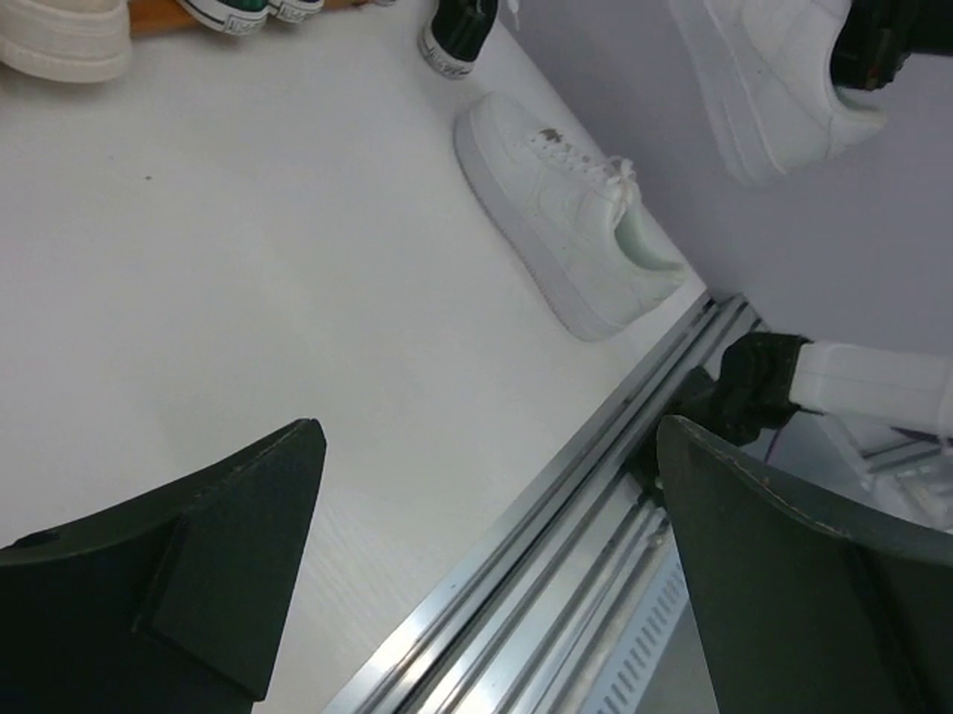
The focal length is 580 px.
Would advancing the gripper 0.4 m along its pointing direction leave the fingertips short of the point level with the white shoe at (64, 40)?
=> Nope
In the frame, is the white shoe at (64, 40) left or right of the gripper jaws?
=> left
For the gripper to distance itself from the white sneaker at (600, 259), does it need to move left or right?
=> left
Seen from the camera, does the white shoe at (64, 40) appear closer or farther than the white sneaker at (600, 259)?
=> closer
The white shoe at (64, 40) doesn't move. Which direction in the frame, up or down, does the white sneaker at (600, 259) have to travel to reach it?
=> up
